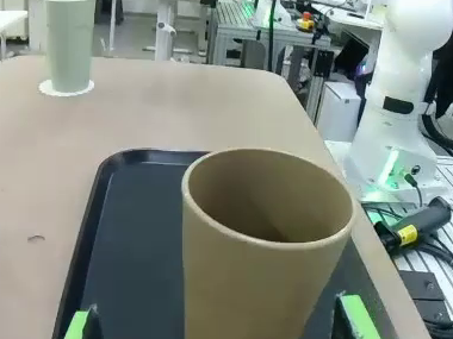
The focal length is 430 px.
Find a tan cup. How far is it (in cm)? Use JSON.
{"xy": [268, 215], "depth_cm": 25.8}
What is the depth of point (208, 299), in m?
0.21
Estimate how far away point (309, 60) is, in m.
2.65
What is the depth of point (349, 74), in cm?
262.1
